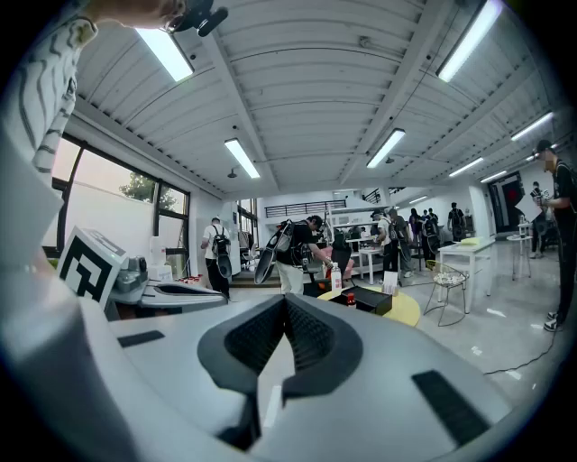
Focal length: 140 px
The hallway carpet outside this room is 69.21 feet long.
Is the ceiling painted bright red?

No, the ceiling is white.

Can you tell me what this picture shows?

A fisheye view past a gripper's dark jaws shows a white-ceilinged room with several people standing around tables and equipment, and windows along the left side.

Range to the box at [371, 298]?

roughly 0.58 m

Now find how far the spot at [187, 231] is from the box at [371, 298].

roughly 3.90 m

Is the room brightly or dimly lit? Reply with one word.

Brightly

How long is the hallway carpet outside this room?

The hallway carpet is 69.21 feet long.

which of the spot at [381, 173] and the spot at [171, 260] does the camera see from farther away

the spot at [381, 173]

